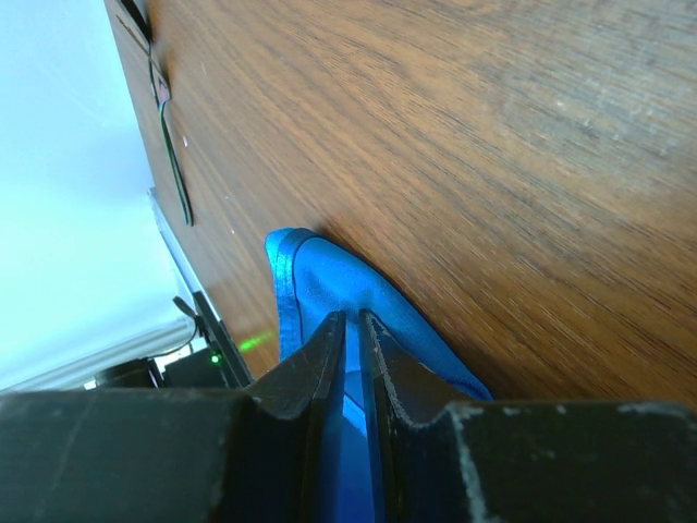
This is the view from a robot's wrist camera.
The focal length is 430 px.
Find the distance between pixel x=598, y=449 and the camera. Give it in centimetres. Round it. 3
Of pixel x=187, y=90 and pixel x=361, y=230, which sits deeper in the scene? pixel x=187, y=90
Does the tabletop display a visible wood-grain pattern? Yes, the tabletop displays a visible wood-grain pattern.
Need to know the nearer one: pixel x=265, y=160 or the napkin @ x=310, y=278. napkin @ x=310, y=278
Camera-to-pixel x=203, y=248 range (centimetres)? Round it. 41
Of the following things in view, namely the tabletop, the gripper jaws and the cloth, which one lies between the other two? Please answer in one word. Cloth
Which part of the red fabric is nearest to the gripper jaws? The fabric near the gripper jaws is blue, not red.
